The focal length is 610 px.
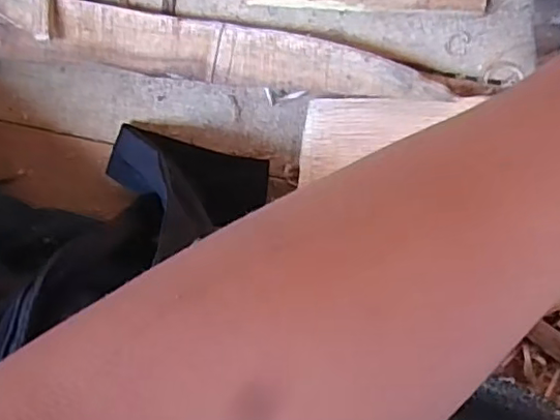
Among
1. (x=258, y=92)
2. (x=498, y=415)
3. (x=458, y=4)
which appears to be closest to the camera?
(x=498, y=415)

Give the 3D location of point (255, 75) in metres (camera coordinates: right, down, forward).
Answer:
(-0.013, -0.070, 0.315)

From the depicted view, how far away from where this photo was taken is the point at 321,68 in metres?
0.308

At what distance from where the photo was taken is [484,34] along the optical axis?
31.6cm

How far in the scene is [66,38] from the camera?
0.331 metres

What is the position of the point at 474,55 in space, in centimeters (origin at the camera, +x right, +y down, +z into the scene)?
(10.2, -8.1, 31.7)

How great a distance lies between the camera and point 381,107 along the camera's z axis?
1.036 feet

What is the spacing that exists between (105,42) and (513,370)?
0.281 meters

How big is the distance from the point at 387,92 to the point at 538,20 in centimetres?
8.5

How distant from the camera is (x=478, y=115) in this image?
17.1 centimetres

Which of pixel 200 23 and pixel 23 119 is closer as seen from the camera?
pixel 200 23

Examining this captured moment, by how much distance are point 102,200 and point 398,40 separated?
0.190 metres

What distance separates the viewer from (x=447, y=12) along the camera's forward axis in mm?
317

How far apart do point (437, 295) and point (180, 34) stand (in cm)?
22.3

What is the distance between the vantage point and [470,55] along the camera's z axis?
317 millimetres

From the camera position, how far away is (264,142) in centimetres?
34.3

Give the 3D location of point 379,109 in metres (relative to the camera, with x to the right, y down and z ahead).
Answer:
(0.052, -0.052, 0.316)

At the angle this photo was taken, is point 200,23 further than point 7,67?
No

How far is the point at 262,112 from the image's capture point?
0.342 meters

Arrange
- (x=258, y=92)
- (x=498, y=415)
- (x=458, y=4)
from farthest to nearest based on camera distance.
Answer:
(x=258, y=92)
(x=458, y=4)
(x=498, y=415)

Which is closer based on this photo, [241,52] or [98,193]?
[241,52]

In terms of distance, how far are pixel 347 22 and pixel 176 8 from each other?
9.5 centimetres

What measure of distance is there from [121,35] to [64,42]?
0.106 ft
